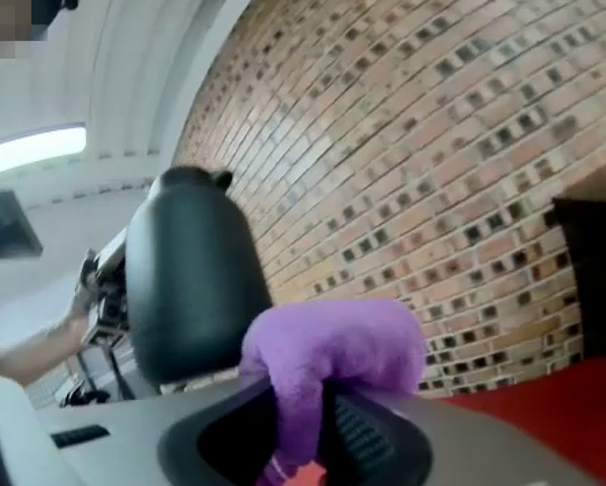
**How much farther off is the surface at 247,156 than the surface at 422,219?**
37.1 cm

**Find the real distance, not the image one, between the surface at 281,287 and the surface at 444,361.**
75.8 cm

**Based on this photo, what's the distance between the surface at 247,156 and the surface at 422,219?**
79.0 cm

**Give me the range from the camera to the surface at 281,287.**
98.1 cm

